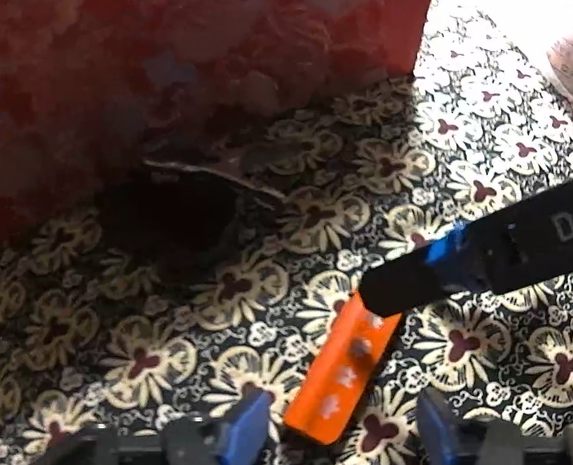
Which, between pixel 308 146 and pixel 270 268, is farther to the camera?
pixel 308 146

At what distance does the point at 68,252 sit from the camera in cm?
20.4

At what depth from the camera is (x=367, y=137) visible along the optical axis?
0.234 metres

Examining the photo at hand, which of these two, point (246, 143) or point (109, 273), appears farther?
point (246, 143)

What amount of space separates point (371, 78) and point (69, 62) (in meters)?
0.170

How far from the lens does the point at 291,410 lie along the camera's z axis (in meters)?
0.141

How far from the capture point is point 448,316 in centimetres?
17.7

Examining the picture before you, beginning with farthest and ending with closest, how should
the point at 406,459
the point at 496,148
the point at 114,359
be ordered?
the point at 496,148
the point at 114,359
the point at 406,459

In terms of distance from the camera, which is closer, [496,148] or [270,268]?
[270,268]

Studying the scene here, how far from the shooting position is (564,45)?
0.780 ft

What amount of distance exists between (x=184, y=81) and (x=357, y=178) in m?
0.097

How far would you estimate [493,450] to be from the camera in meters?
0.076

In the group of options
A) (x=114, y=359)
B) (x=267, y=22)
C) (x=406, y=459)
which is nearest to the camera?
(x=406, y=459)

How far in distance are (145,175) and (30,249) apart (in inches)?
2.88

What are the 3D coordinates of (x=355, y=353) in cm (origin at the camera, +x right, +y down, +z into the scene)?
(2.4, 4.4, 15.5)

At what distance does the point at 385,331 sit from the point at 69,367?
0.135 m

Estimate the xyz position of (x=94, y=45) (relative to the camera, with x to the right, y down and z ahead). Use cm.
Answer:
(-8.1, -7.8, 16.2)

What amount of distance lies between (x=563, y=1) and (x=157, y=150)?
1.385ft

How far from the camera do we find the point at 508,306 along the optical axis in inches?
6.99

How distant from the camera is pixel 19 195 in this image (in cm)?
19.5

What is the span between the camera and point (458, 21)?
31.2 cm

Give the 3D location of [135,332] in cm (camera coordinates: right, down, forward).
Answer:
(-6.5, 4.0, 17.9)

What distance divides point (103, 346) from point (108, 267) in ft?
0.126
